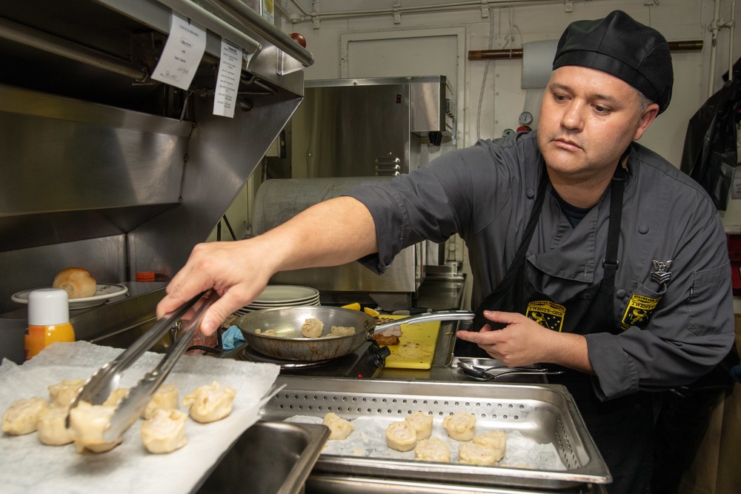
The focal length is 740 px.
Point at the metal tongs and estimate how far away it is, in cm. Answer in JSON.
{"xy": [149, 379], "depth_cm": 81.3}
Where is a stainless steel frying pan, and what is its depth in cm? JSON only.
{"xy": [323, 344], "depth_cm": 126.9}
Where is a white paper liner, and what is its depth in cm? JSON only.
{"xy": [379, 449], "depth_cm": 107.2}
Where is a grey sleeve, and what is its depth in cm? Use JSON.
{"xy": [426, 202], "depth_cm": 128.9}
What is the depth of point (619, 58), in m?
1.227
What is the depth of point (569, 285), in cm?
135.6
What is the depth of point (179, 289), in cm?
91.6
